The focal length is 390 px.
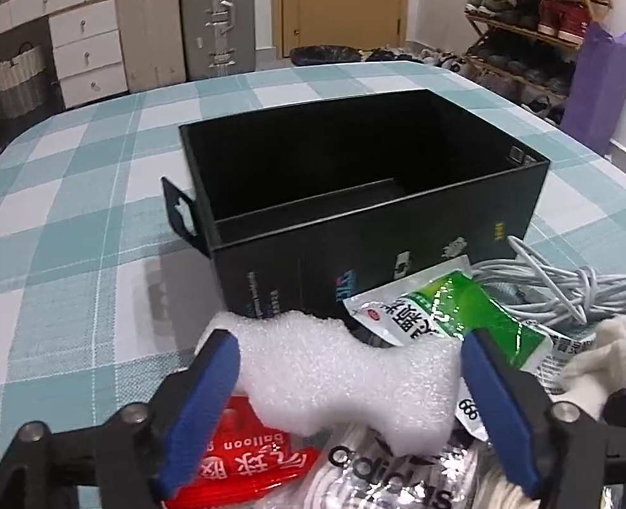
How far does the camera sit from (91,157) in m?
0.348

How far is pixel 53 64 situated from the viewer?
1437mm

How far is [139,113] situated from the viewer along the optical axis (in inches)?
17.06

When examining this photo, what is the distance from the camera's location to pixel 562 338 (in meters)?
0.157

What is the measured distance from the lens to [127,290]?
21.4 centimetres

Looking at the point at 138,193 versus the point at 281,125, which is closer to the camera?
the point at 281,125

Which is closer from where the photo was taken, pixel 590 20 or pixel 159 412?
pixel 159 412

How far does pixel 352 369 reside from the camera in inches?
4.72

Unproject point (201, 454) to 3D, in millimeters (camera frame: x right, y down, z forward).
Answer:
(-27, 46, 79)

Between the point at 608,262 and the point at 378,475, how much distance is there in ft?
0.755

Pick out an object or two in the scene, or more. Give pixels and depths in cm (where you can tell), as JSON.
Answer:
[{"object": "open black box", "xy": [354, 198]}, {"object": "toy", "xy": [610, 355], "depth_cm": 12.3}, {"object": "green-and-white packet", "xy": [442, 311], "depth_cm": 15.7}, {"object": "red balloon-glue card", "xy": [241, 466], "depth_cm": 11.9}]

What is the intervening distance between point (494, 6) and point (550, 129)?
4.624ft

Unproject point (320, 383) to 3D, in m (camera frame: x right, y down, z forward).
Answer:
(0.002, 0.041, 0.118)

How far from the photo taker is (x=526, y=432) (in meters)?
0.066

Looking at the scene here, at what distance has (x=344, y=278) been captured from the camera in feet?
0.535

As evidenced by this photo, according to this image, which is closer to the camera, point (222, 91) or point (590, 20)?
point (222, 91)

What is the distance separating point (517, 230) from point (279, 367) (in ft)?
0.523

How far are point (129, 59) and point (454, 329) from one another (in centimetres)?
189.8
